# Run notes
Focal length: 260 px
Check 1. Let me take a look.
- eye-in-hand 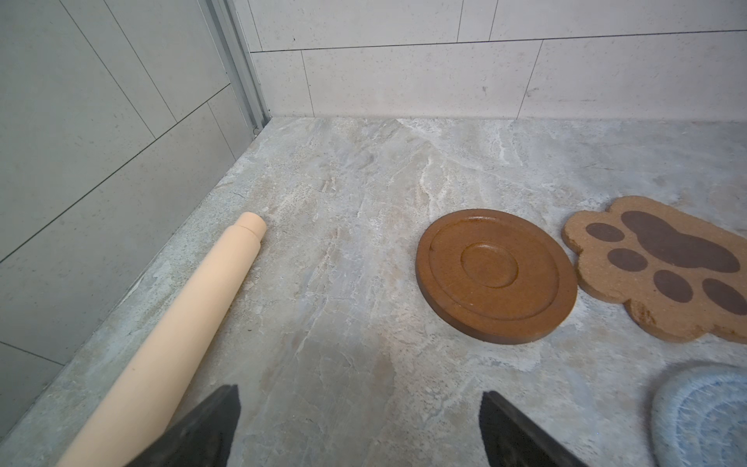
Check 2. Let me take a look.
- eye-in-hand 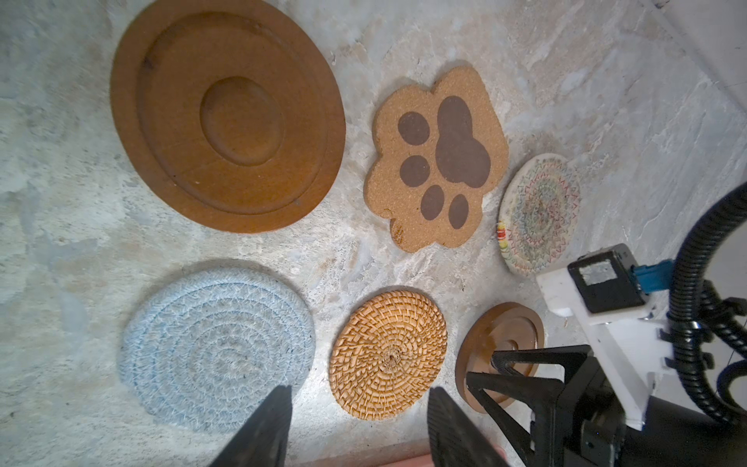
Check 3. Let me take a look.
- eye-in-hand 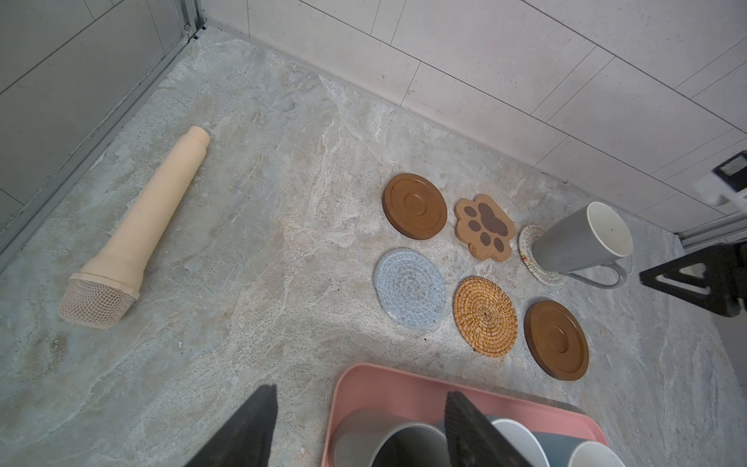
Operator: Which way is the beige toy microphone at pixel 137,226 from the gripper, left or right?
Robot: left
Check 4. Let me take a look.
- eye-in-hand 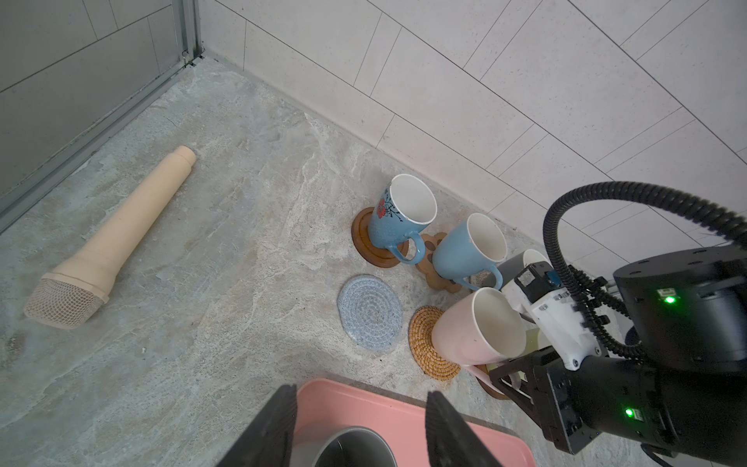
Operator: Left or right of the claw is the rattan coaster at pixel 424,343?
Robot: right
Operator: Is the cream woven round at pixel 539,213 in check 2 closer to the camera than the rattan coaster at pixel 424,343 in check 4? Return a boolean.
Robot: true
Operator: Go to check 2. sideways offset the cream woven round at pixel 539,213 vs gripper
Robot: 0.170 metres right
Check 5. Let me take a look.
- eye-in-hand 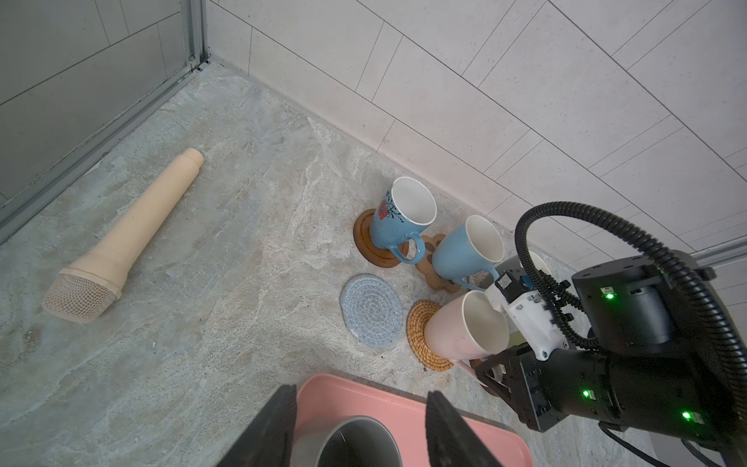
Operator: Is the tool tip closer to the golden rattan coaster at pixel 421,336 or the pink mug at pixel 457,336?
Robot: the pink mug
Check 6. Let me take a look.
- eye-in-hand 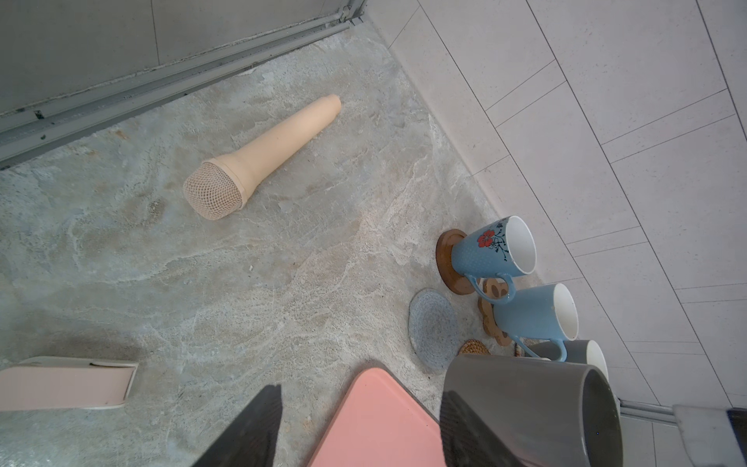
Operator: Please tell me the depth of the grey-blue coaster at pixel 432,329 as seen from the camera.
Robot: 0.390 metres
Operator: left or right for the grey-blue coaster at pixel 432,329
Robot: right
